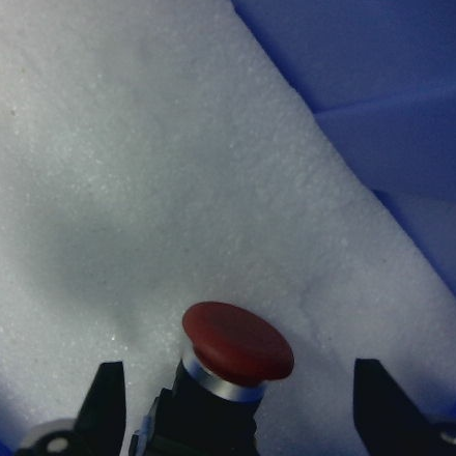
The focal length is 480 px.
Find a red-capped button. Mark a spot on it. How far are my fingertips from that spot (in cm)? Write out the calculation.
Where the fingertips would meet: at (237, 381), depth ≈ 16.0 cm
Red-capped button: at (236, 344), depth ≈ 14.8 cm
Ahead = object depth − fingertip depth = 14.8 − 16.0 = -1.2 cm
Right of the fingertips ≈ -0.1 cm
Down from the fingertips ≈ -1.6 cm
Distance = √(ahead² + right² + down²) = √((-1.2)² + (-0.1)² + (-1.6)²) = 2.0 cm
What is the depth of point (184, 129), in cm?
16.8
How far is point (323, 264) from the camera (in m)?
0.174
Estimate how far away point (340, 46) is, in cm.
11.1
